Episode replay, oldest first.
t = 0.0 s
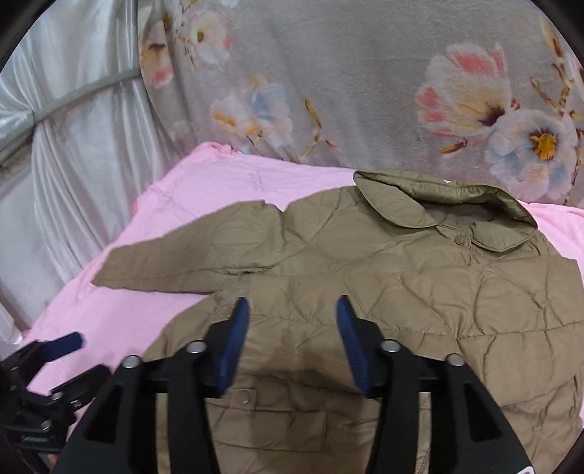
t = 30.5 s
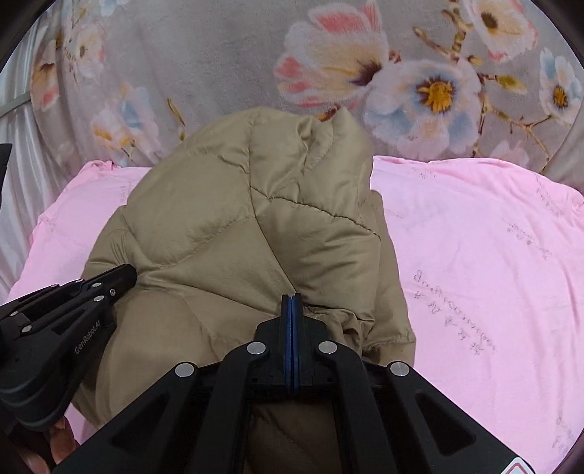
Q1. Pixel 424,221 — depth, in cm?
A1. 24.4 cm

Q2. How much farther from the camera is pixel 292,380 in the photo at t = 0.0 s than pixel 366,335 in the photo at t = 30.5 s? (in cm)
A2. 5.7 cm

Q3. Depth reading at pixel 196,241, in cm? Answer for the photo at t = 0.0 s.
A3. 35.8 cm

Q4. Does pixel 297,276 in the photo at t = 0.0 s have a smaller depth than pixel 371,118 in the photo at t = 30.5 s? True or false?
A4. True

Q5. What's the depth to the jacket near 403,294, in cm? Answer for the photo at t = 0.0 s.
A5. 21.0 cm

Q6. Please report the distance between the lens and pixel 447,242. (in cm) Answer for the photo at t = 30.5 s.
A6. 21.8 cm

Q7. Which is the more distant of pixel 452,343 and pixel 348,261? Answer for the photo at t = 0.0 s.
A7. Pixel 348,261

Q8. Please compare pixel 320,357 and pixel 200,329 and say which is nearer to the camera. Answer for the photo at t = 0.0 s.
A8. Pixel 320,357

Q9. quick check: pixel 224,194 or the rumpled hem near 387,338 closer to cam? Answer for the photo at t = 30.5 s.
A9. The rumpled hem near 387,338

